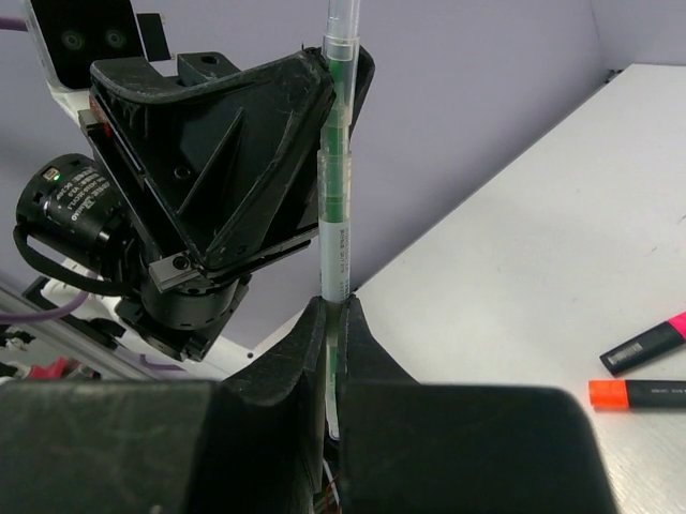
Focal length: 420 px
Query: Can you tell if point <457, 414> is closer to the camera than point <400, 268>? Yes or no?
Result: yes
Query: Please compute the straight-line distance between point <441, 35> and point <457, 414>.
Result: I get 73.1 cm.
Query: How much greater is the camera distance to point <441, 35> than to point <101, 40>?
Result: 46.8 cm farther.
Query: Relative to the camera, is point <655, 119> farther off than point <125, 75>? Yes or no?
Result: yes
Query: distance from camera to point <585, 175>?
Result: I'd estimate 62.7 cm.
